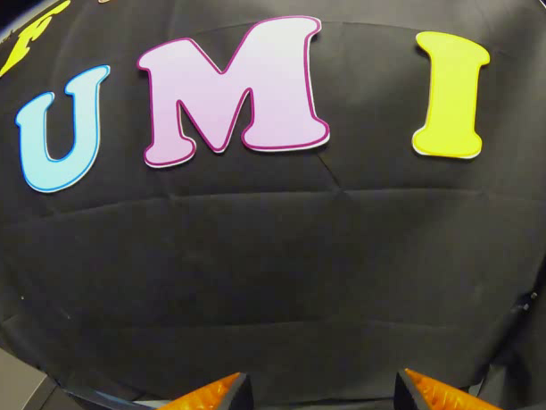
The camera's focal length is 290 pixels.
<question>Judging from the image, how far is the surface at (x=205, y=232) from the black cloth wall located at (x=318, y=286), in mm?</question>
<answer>273 mm.</answer>
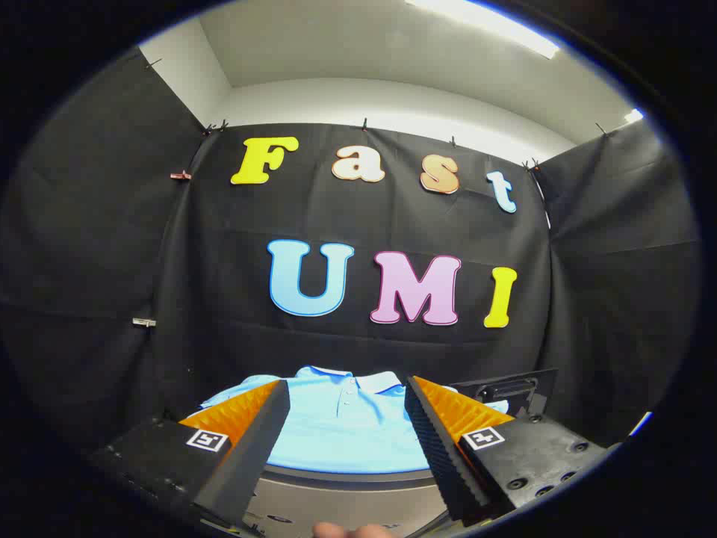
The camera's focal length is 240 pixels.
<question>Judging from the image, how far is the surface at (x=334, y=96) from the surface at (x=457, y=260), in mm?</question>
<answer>1197 mm.</answer>
